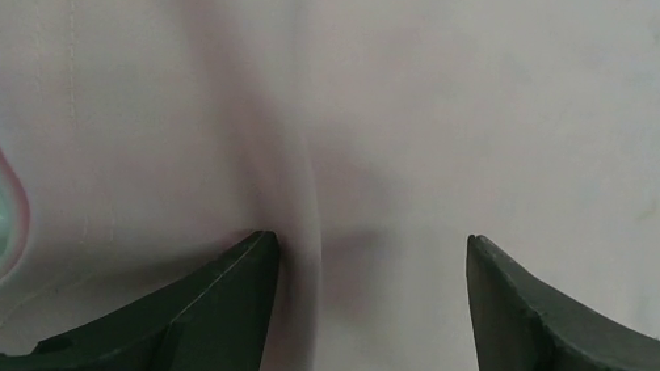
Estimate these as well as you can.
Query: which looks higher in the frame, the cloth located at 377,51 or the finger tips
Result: the cloth located at 377,51
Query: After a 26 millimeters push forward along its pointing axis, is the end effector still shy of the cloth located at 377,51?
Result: yep
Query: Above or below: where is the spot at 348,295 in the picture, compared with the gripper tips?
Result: below
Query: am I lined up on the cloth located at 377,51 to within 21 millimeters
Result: nope
